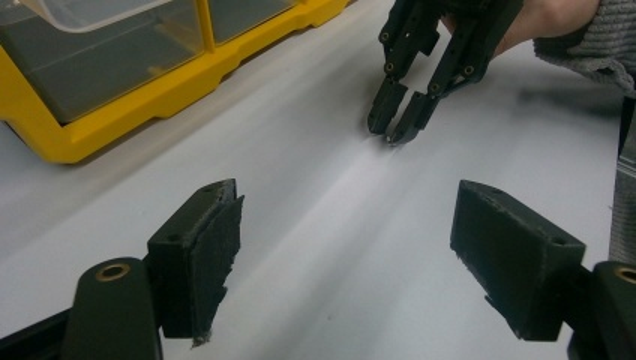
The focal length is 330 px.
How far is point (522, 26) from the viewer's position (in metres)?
0.227

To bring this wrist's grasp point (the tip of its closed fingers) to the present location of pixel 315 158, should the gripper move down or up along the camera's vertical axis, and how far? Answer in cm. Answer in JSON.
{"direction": "up", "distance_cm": 2.4}

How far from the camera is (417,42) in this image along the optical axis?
0.232 meters

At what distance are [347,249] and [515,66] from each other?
11.30 inches

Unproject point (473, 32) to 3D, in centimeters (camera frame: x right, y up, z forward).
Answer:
(9.6, 9.1, 19.9)

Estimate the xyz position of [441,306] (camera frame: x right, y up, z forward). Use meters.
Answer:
(0.071, -0.073, 0.187)

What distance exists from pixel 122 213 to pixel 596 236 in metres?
0.317

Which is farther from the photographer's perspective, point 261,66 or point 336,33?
point 336,33

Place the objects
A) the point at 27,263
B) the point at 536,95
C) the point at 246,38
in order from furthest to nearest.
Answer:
1. the point at 536,95
2. the point at 246,38
3. the point at 27,263

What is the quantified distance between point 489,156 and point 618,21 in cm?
12.5

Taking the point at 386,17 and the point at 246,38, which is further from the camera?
the point at 386,17

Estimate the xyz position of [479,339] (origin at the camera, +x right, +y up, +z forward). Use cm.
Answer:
(8.9, -8.8, 17.8)

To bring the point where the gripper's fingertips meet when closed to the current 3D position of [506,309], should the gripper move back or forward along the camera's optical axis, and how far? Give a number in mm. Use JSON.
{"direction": "back", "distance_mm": 34}

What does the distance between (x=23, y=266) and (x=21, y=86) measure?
0.324ft

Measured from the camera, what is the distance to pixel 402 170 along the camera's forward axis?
244 mm

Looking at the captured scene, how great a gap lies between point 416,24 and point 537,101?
0.554 feet

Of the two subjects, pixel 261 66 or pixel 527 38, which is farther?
pixel 261 66

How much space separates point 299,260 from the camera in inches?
7.77

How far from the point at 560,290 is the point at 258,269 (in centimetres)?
15.3

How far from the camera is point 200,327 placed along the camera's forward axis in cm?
7.1

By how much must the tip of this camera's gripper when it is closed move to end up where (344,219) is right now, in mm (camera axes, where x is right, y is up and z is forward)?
(8, -19, 103)

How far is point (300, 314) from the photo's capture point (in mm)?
179

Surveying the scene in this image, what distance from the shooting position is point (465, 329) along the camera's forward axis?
181 mm

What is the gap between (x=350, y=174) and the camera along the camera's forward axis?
0.238m

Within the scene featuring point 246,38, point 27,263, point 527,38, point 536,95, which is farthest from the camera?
point 536,95

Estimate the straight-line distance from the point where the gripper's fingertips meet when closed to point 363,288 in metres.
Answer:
0.096

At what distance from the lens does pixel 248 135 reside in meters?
0.252
